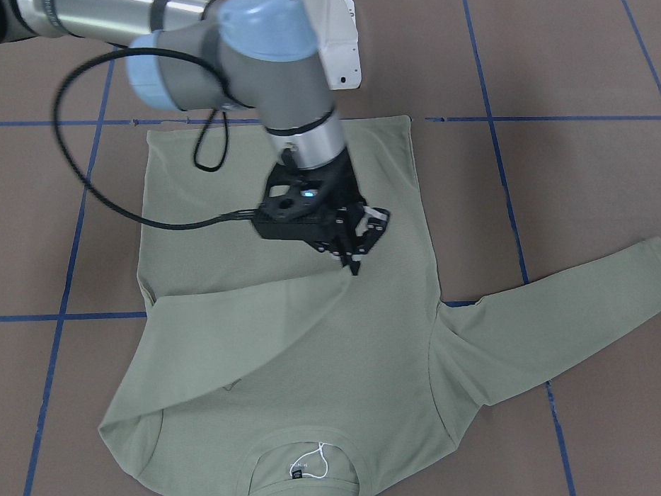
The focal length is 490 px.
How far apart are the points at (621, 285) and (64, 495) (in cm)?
96.3
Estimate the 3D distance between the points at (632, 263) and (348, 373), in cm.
56.0
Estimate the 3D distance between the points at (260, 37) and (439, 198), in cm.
60.7
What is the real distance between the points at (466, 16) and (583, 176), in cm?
47.3
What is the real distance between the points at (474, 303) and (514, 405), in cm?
17.4
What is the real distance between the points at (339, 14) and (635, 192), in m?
0.694
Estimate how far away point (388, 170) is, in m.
0.951
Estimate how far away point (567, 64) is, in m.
1.106
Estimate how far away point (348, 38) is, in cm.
107.2
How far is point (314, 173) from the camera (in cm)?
48.0
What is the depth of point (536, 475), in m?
0.734
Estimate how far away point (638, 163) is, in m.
1.005
